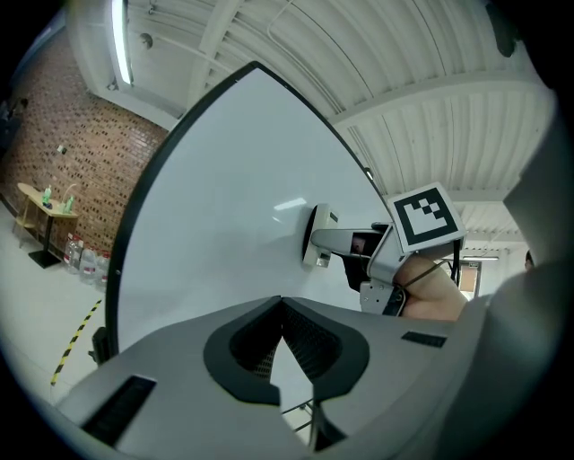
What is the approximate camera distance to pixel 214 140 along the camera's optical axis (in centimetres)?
17.5

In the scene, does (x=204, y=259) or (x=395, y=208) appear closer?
(x=395, y=208)

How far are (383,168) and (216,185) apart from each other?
235.2 cm

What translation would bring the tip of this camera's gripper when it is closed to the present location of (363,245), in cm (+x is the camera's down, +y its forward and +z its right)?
(-2.8, 4.4, 9.1)

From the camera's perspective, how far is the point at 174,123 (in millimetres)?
1566

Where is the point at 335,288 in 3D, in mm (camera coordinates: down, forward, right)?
(175, 342, 142)

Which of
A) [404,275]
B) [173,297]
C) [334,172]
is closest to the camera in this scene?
[404,275]

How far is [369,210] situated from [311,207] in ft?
1.061

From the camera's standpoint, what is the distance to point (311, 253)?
0.756 feet

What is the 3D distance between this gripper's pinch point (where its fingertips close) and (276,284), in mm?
142

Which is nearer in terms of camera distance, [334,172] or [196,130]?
[196,130]

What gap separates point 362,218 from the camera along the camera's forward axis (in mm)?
430

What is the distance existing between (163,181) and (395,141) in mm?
2090

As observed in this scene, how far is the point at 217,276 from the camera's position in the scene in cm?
18.2

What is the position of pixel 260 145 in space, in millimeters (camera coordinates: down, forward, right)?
(-141, 220, -42)

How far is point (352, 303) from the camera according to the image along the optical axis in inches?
16.00

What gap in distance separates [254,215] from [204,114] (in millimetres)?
184

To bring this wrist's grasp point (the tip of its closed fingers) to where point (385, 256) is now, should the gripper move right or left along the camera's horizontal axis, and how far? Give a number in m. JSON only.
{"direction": "right", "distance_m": 0.096}

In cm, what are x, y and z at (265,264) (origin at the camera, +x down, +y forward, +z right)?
(6.7, 22.6, -3.3)

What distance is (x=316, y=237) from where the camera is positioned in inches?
8.55

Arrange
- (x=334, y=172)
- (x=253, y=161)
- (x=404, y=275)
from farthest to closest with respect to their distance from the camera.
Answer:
(x=334, y=172) → (x=253, y=161) → (x=404, y=275)

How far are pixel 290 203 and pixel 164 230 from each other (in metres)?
0.206

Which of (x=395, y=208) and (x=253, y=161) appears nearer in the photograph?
(x=395, y=208)

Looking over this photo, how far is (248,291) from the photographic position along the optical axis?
0.208m

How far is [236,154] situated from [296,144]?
0.455 feet

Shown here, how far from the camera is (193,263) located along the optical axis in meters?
0.163

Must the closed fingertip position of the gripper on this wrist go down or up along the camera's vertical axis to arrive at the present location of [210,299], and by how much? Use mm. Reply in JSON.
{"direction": "down", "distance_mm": 58}
